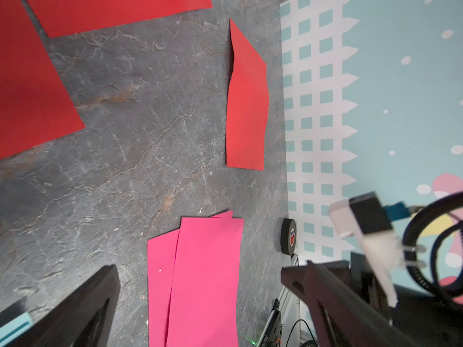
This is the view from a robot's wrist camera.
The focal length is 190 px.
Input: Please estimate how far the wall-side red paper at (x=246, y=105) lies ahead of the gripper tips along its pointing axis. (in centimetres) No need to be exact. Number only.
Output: 28
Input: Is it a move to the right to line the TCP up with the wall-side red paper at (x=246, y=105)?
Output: yes
